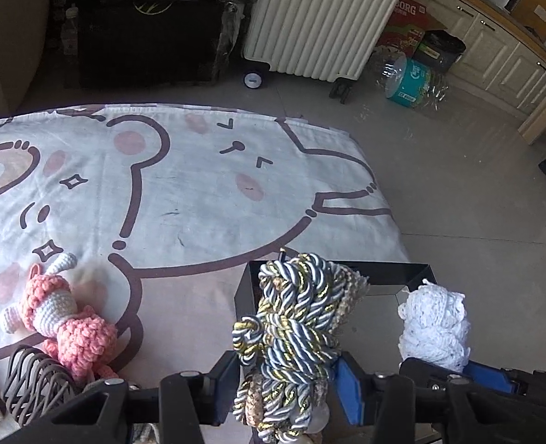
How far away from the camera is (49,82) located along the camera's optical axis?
2.336 feet

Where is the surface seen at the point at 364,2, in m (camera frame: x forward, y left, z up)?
(0.746, -0.224, 0.583)

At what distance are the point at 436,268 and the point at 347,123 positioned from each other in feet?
1.53

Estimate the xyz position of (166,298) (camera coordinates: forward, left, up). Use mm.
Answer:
(313, 103, -70)

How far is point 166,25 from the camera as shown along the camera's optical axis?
682mm

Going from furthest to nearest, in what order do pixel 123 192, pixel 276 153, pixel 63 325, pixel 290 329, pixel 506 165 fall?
pixel 506 165, pixel 276 153, pixel 123 192, pixel 63 325, pixel 290 329

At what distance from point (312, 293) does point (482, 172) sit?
1.18 m

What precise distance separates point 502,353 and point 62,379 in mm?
802

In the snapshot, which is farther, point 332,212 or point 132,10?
point 132,10

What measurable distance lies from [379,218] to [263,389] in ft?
1.23

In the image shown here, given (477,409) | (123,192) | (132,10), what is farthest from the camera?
(132,10)

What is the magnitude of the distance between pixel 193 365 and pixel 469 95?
1841mm

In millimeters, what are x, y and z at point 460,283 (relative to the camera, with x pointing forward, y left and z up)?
(685, -421, -125)

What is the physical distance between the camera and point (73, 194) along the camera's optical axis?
359 millimetres

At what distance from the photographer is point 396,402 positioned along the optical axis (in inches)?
2.96

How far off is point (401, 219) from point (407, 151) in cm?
29.4

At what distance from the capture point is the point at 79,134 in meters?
0.42

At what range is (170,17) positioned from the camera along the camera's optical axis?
2.205ft

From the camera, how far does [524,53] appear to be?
4.428 ft

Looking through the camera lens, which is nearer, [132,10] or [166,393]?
[166,393]

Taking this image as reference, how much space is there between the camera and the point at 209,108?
49.4 centimetres

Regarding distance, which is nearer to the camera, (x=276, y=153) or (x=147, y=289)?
(x=147, y=289)

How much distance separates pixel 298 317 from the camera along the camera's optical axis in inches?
5.24
